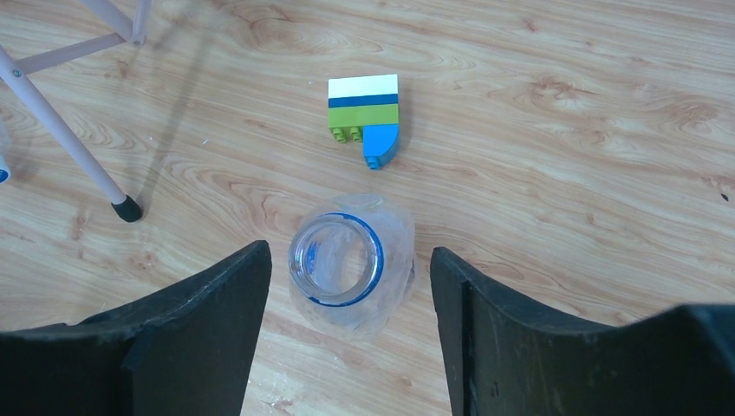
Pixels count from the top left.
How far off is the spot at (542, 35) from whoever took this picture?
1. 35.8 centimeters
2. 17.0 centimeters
1
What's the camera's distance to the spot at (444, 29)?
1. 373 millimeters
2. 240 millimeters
1
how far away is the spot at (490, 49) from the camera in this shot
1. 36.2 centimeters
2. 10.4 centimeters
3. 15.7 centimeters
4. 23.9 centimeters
1
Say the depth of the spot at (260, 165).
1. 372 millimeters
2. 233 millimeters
1
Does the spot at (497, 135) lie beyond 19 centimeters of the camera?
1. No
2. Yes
2
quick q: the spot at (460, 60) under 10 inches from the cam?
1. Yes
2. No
2
